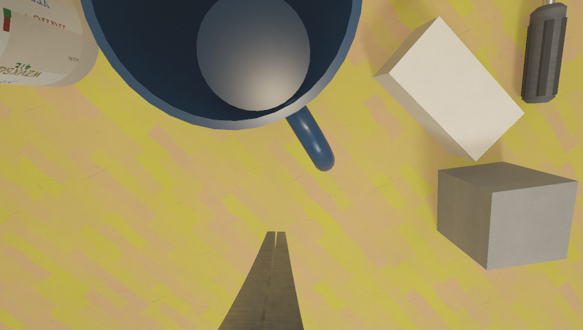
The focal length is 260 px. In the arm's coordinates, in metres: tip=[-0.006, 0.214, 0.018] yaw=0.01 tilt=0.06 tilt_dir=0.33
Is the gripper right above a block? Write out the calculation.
Block: at (448, 91)
Going straight down, the gripper lands at: (276, 185)
Error right in the image ≈ 0.109 m
Error up in the image ≈ 0.073 m
Image right, in the arm's axes = (cos(yaw), sin(yaw)) = (cos(0.01), sin(0.01)) = (1.000, 0.010)
Image up, in the arm's axes = (-sin(yaw), cos(yaw)) = (-0.010, 1.000)
Move = error right * image right + error up * image up = 0.109 * (1.000, 0.010) + 0.073 * (-0.010, 1.000) = (0.108, 0.074) m
Target = tip + move = (-0.006, 0.214) + (0.108, 0.074) = (0.102, 0.288) m
Length of the move = sqrt(0.108^2 + 0.074^2) = 0.131 m
Lined up (within 0.02 m)? 0.131 >= 0.02, so no
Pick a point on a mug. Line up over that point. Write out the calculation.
Mug: at (229, 58)
Going straight down, the gripper lands at: (276, 185)
Error right in the image ≈ -0.032 m
Error up in the image ≈ 0.091 m
Image right, in the arm's axes = (cos(yaw), sin(yaw)) = (cos(0.01), sin(0.01)) = (1.000, 0.010)
Image up, in the arm's axes = (-sin(yaw), cos(yaw)) = (-0.010, 1.000)
Move = error right * image right + error up * image up = -0.032 * (1.000, 0.010) + 0.091 * (-0.010, 1.000) = (-0.033, 0.091) m
Target = tip + move = (-0.006, 0.214) + (-0.033, 0.091) = (-0.039, 0.305) m
Length of the move = sqrt((-0.033)^2 + 0.091^2) = 0.097 m
Lined up to begin with (within 0.02 m)? 0.097 >= 0.02, so no
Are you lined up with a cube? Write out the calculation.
Cube: at (506, 213)
Going straight down, the gripper lands at: (276, 185)
Error right in the image ≈ 0.140 m
Error up in the image ≈ 0.000 m
Image right, in the arm's axes = (cos(yaw), sin(yaw)) = (cos(0.01), sin(0.01)) = (1.000, 0.010)
Image up, in the arm's axes = (-sin(yaw), cos(yaw)) = (-0.010, 1.000)
Move = error right * image right + error up * image up = 0.140 * (1.000, 0.010) + 0.000 * (-0.010, 1.000) = (0.140, 0.001) m
Target = tip + move = (-0.006, 0.214) + (0.140, 0.001) = (0.134, 0.215) m
Length of the move = sqrt(0.140^2 + 0.001^2) = 0.140 m
Lined up (within 0.02 m)? 0.140 >= 0.02, so no
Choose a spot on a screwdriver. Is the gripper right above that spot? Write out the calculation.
Screwdriver: at (544, 52)
Going straight down, the gripper lands at: (276, 185)
Error right in the image ≈ 0.178 m
Error up in the image ≈ 0.099 m
Image right, in the arm's axes = (cos(yaw), sin(yaw)) = (cos(0.01), sin(0.01)) = (1.000, 0.010)
Image up, in the arm's axes = (-sin(yaw), cos(yaw)) = (-0.010, 1.000)
Move = error right * image right + error up * image up = 0.178 * (1.000, 0.010) + 0.099 * (-0.010, 1.000) = (0.177, 0.101) m
Target = tip + move = (-0.006, 0.214) + (0.177, 0.101) = (0.171, 0.315) m
Length of the move = sqrt(0.177^2 + 0.101^2) = 0.204 m
Lined up (within 0.02 m)? 0.204 >= 0.02, so no
